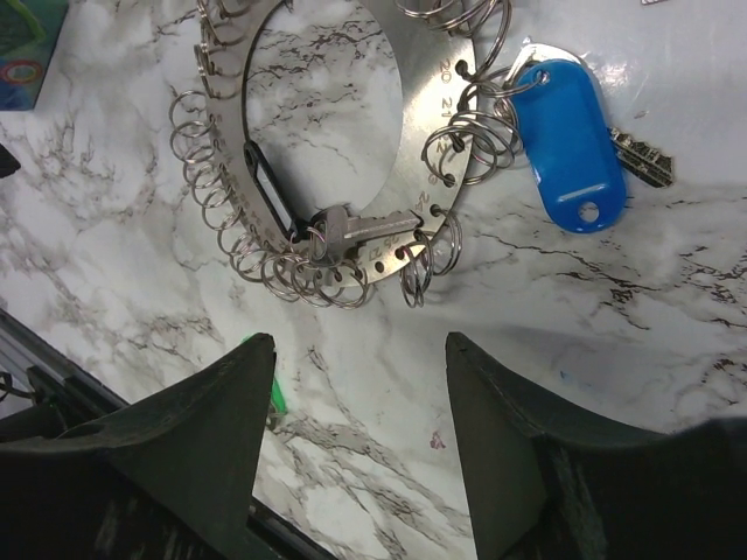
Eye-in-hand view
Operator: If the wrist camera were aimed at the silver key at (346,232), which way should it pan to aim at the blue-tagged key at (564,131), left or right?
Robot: right
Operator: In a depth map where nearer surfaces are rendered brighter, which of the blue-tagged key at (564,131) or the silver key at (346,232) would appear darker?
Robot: the silver key
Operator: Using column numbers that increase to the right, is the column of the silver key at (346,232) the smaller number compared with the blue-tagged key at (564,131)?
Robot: yes
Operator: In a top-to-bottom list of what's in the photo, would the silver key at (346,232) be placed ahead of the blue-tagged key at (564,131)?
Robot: no
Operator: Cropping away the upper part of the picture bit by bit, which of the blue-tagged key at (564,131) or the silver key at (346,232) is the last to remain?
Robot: the silver key
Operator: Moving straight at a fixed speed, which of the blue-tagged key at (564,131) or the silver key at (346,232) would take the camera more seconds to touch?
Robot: the silver key
